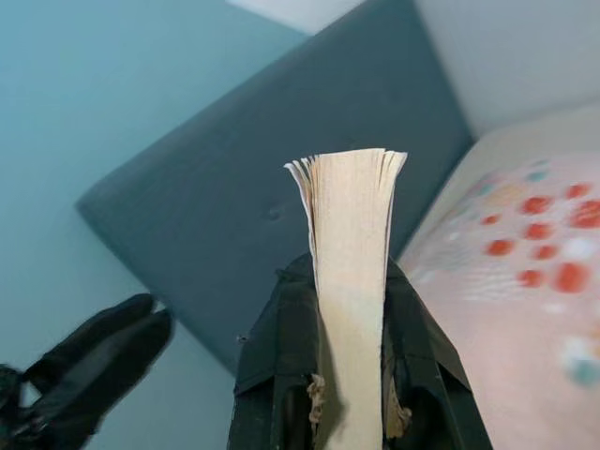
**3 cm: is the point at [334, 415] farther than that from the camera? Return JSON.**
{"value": true}

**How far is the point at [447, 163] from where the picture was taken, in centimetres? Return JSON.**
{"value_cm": 94.8}

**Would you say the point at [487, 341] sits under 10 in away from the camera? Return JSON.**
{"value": false}

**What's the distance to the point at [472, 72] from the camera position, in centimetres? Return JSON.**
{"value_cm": 95.2}

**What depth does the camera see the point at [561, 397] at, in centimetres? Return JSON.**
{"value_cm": 32.8}

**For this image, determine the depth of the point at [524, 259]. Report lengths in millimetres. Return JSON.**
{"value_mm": 424}

